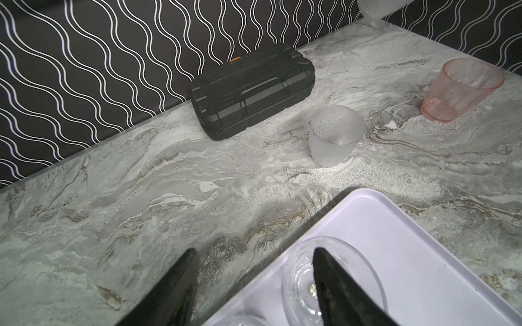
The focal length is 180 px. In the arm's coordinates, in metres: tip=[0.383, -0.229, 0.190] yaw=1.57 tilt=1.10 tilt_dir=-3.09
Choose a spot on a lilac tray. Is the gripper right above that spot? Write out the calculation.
Lilac tray: at (409, 254)
Going straight down, the gripper lands at: (271, 279)
Offset right in the image: about 0.177 m
Offset up in the image: about 0.024 m
Image right, in the arm's axes = (cos(yaw), sin(yaw)) = (cos(1.57), sin(1.57)) = (0.001, 1.000)
Image up, in the arm's axes = (-sin(yaw), cos(yaw)) = (-1.000, 0.001)
Move = offset right * image right + offset up * image up = 0.177 * (0.001, 1.000) + 0.024 * (-1.000, 0.001) = (-0.024, 0.177) m
Goal = tip + move = (0.383, -0.229) + (-0.024, 0.177) = (0.359, -0.052) m
Distance to move = sqrt((-0.024)^2 + 0.177^2) = 0.179 m
Lined up (within 0.02 m)? 0.179 >= 0.02, so no
